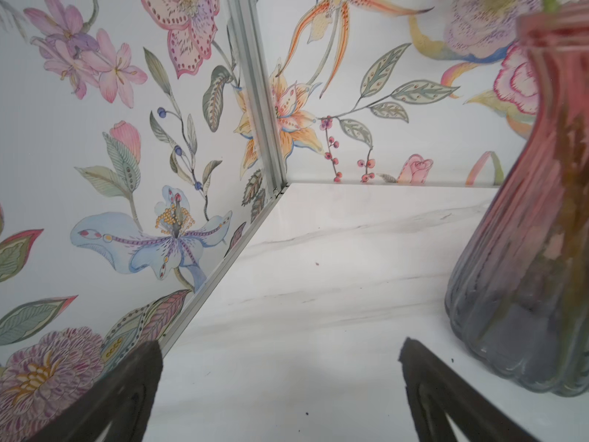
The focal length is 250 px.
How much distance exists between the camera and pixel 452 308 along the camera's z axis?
0.710ft

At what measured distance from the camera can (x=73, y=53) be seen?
22.8cm

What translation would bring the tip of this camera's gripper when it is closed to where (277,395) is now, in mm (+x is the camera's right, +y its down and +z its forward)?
(-10, 88, 113)

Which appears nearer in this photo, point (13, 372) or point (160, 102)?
point (13, 372)

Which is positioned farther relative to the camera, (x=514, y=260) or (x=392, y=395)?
(x=392, y=395)

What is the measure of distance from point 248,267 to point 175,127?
0.705ft

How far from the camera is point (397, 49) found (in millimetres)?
380

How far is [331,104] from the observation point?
1.503 ft

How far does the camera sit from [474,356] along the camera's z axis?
209mm

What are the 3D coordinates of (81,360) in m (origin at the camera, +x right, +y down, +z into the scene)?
(-0.234, 0.144, 0.262)

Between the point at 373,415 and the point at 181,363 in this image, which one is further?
the point at 181,363

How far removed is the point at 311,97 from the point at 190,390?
45.2cm

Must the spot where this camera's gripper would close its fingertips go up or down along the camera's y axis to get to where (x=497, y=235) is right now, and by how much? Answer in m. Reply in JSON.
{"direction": "up", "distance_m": 0.040}

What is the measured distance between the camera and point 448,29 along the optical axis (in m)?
0.348

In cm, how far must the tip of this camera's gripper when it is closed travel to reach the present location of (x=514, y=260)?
15.6

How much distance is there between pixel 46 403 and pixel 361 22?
0.586 m

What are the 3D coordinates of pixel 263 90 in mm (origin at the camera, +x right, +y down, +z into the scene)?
(-63, -240, 476)

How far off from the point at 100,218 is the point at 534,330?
1.286 feet

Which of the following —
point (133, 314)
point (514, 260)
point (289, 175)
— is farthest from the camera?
point (289, 175)

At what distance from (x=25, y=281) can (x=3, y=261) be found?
0.080 ft

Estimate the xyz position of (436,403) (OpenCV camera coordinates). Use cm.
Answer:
(4.3, 5.2, 7.9)

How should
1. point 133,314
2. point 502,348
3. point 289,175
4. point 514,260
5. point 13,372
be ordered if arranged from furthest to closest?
point 289,175
point 133,314
point 13,372
point 502,348
point 514,260

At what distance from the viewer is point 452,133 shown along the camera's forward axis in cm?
41.3

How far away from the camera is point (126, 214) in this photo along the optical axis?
11.56 inches

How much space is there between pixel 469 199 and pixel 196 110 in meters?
0.437

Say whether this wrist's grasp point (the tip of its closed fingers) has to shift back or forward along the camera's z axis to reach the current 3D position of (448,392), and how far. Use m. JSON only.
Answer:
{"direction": "back", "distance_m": 0.023}

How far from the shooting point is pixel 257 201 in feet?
1.819
